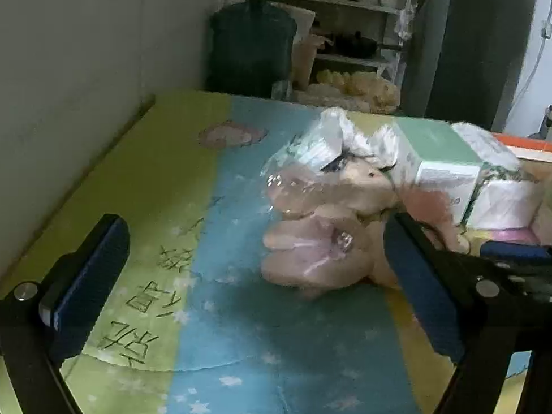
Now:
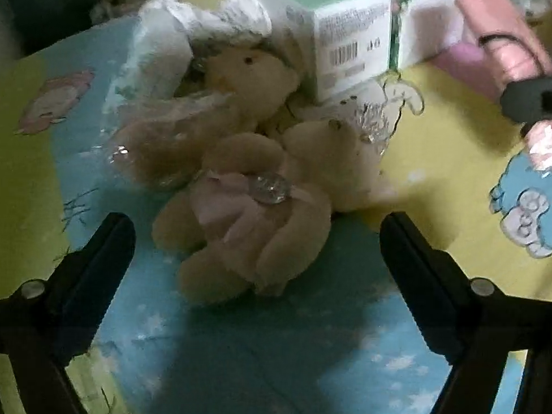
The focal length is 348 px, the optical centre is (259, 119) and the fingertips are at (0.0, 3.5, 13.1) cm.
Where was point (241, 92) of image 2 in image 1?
[359, 190]
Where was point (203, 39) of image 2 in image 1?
[350, 149]
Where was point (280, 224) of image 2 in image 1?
[334, 258]
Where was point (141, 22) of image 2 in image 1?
[320, 120]
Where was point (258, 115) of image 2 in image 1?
[361, 208]
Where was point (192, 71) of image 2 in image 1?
[335, 164]
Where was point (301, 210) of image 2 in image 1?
[351, 260]
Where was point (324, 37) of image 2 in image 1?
[422, 181]
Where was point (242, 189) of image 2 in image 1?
[328, 233]
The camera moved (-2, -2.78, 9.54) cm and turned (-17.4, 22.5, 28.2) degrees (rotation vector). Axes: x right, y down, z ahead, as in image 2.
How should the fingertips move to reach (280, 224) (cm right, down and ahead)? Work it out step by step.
Same point in image 1: (334, 258)
Lens distortion: large, but it has little effect on this depth
Corrected for the turn = (334, 258) rotated by (17.4, -22.5, -28.2) degrees = (227, 131)
Disparity in y = 131 - 224 = -93 px
Pixels from centre = 131 - 119 = 12 px
Depth = (focal length · move down - pixels from centre · move ahead) / disparity = (348 · (-2.78) - 12 · 9.54) / (-93) = (-967.44 - 114.48) / (-93) = -1081.92 / (-93) = 11.6 cm
Right of the camera = (x - centre x) · depth / focal length = (280 - 259) · 11.6 / 348 = 0.7 cm
Down from the camera = (y - centre y) · depth / focal length = (224 - 119) · 11.6 / 348 = 3.5 cm
Offset = (right, down, depth) - fingertips = (0.7, 3.5, 11.6) - (0.0, 3.5, 13.1) = (0.7, 0.0, -1.5) cm
Between the fingers? yes
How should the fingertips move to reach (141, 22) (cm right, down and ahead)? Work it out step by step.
Same point in image 1: (320, 120)
Lens distortion: too large to triangulate
Depth ≈ 17.5 cm
Right of the camera ≈ -6.3 cm
Down from the camera ≈ -5.2 cm
Offset = (right, down, depth) - fingertips = (-6.3, -5.2, 17.5) - (0.0, 3.5, 13.1) = (-6.3, -8.7, 4.4) cm
Between the fingers? no
